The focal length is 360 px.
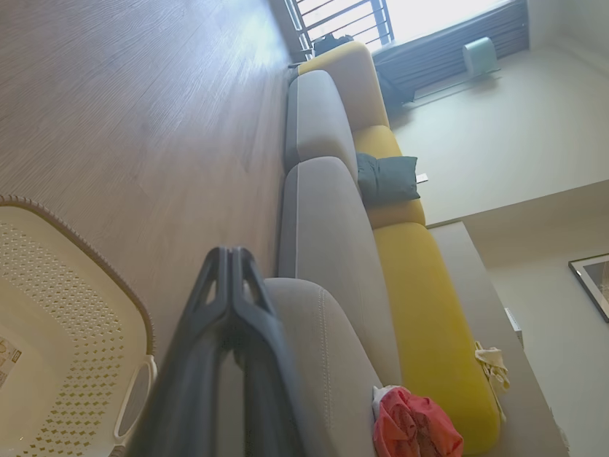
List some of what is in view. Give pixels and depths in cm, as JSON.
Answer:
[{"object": "yellow backrest", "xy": [416, 313], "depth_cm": 170.5}, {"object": "dark cushion", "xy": [387, 178], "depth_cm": 222.5}, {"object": "clothing", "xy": [416, 436], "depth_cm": 66.6}, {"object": "seat", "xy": [325, 233], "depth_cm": 144.6}]

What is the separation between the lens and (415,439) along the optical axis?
0.67m

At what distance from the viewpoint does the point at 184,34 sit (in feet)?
3.92

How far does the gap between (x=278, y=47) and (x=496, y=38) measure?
2.08 meters

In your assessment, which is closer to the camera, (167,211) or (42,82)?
(42,82)

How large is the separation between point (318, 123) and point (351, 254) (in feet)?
3.22

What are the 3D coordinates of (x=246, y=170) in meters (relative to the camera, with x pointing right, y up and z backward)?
(-0.237, 0.236, -1.437)

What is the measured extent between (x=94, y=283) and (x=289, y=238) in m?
1.08

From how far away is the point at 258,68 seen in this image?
2037 mm

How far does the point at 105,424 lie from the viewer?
412mm

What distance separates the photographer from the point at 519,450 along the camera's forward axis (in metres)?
1.51

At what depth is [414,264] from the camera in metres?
1.90

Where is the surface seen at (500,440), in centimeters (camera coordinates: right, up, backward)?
(75.9, -83.2, -155.0)

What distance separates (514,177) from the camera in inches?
100.46

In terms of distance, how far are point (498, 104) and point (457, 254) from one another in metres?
1.63

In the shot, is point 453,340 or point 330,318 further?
point 453,340

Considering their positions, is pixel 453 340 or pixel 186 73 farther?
pixel 453 340

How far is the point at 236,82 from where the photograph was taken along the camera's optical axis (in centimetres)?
160.8
